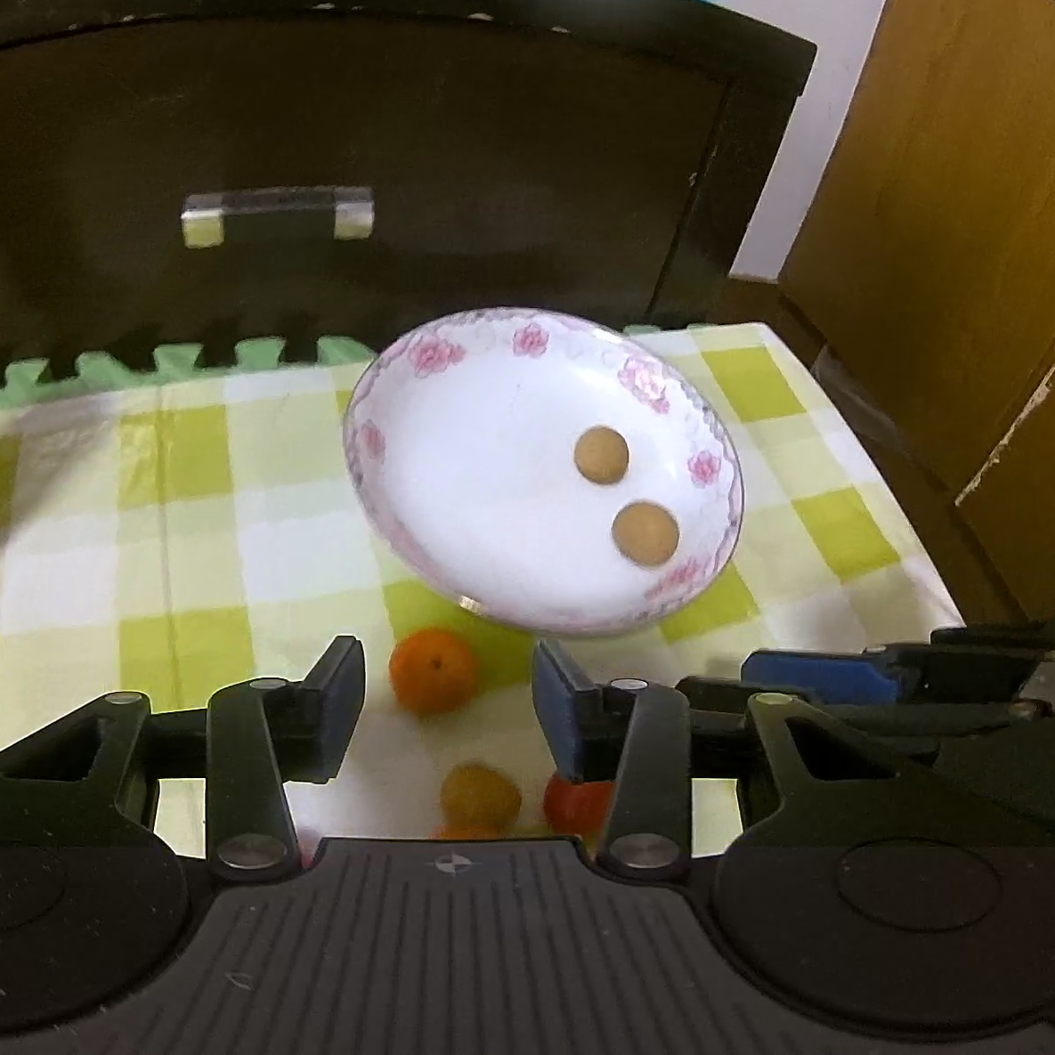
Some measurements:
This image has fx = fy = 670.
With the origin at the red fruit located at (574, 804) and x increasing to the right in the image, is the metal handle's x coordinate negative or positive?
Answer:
negative
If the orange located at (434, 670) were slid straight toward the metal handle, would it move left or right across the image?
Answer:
left
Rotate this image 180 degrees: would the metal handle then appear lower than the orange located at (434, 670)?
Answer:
yes
